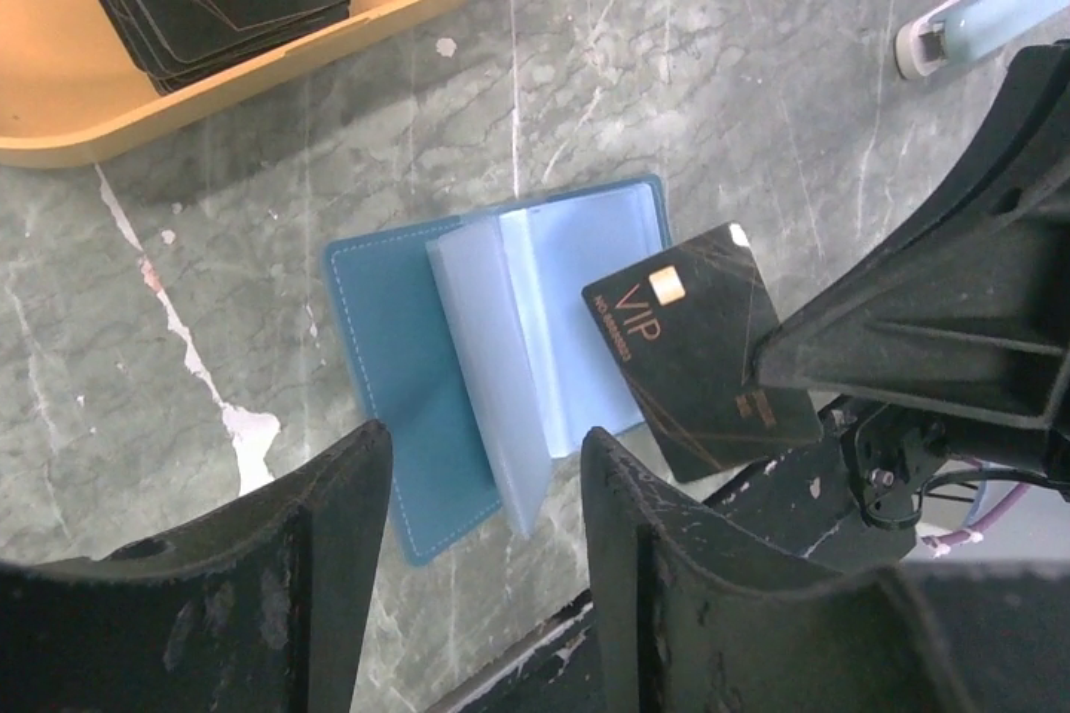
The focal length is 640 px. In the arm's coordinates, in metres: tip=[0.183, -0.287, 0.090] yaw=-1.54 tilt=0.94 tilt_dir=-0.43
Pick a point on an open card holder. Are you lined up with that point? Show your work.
Open card holder: pixel (396, 327)
Going straight down, the gripper lands at: (373, 396)
Error right in the picture ≈ 0.008 m
Error up in the picture ≈ 0.023 m
Picture right, in the arm's axes = (cos(yaw), sin(yaw)) = (cos(-1.54), sin(-1.54)) = (0.031, -1.000)
Picture up, in the arm's axes = (-sin(yaw), cos(yaw)) = (1.000, 0.031)
Move = error right * picture right + error up * picture up = 0.008 * (0.031, -1.000) + 0.023 * (1.000, 0.031) = (0.023, -0.007) m
Target = tip + move = (0.183, -0.287) + (0.023, -0.007) = (0.206, -0.294) m
Distance to move = sqrt(0.023^2 + (-0.007)^2) = 0.024 m
Lined up (within 0.02 m)? 0.024 >= 0.02, so no
